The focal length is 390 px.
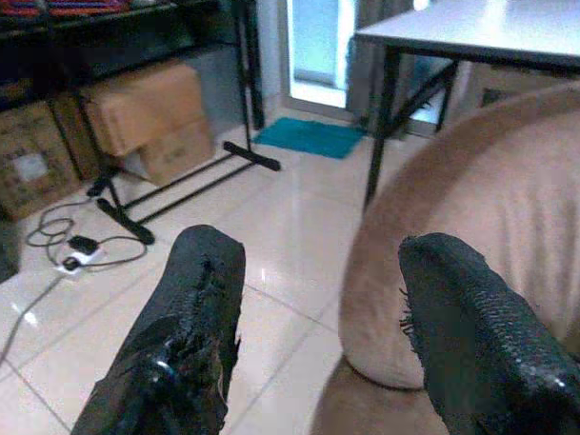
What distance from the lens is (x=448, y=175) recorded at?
18.15 inches

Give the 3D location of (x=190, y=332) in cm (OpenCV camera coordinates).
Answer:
(-1.6, 1.8, 6.2)

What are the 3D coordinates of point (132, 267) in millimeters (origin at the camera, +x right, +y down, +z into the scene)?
(-504, 162, 1239)

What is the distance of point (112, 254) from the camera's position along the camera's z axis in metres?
1.292

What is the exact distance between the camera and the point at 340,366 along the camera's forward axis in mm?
592

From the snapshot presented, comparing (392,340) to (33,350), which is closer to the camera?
(392,340)

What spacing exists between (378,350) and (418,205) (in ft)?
0.608

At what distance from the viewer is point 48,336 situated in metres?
1.055

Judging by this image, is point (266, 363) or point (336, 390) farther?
point (266, 363)

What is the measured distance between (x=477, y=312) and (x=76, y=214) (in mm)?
1649

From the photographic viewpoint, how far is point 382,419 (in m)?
0.497

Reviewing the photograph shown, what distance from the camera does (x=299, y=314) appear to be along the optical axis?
1.063 m

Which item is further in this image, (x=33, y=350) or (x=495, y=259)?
(x=33, y=350)

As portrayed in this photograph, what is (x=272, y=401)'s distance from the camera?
0.885 metres

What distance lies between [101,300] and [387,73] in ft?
3.269

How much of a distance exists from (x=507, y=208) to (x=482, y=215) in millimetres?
34

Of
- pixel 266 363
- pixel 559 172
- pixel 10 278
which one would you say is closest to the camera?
pixel 559 172

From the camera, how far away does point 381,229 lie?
1.527 feet

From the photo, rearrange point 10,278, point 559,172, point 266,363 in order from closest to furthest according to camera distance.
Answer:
point 559,172, point 266,363, point 10,278

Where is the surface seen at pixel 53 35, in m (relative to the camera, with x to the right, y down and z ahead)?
(-0.643, -0.496, 1.042)

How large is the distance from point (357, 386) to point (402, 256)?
49.6cm

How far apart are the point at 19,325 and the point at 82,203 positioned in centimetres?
57.8

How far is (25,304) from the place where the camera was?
115.1 centimetres
